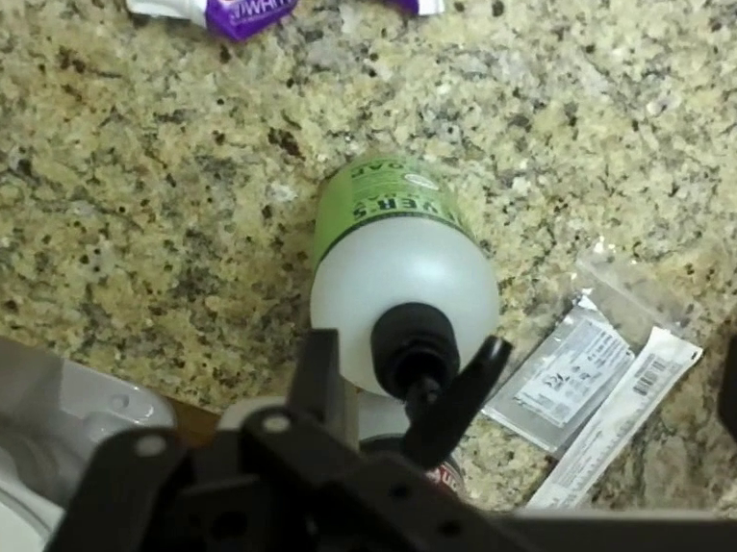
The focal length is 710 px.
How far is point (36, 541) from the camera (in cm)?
93.4
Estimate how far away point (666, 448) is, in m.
0.394
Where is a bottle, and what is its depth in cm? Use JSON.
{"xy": [403, 281], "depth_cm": 22.9}
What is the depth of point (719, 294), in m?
0.386
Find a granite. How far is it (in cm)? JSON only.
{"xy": [70, 156], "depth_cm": 32.7}
